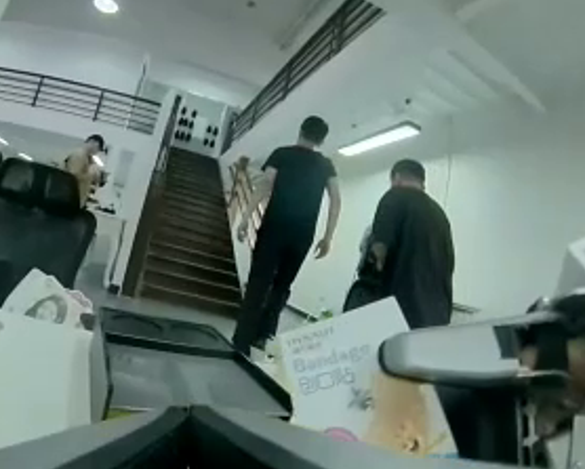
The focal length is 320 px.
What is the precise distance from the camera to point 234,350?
0.44 metres

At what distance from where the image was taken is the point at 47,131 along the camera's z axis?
513.0cm

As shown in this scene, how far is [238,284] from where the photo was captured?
382.6cm

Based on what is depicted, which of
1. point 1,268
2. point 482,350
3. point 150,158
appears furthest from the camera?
point 150,158

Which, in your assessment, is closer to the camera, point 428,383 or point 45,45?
point 428,383

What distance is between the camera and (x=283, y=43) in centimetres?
650.9

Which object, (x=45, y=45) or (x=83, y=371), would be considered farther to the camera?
(x=45, y=45)

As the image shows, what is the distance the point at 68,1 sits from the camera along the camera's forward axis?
4.57m

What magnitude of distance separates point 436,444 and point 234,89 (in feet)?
26.80

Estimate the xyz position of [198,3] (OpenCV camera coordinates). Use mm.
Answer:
(-1523, -4545, 5284)

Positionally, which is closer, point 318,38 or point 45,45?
point 318,38

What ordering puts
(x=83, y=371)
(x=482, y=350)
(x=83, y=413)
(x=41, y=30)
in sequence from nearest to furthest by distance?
1. (x=482, y=350)
2. (x=83, y=413)
3. (x=83, y=371)
4. (x=41, y=30)

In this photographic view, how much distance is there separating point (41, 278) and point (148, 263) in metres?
2.52

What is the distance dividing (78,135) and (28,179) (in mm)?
6031

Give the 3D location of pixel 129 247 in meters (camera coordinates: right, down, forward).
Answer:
(-1.505, 0.110, 2.691)

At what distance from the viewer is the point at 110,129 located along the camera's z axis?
5.78 meters

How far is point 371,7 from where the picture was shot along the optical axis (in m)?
2.90

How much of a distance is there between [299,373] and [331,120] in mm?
4046

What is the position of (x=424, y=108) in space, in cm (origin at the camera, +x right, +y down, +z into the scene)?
(138.5, -127.3, 325.7)

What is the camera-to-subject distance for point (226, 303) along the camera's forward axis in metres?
3.48

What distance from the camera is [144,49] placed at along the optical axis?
6.29 meters

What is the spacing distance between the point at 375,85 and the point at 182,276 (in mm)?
2808

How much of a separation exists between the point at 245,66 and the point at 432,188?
214.21 inches
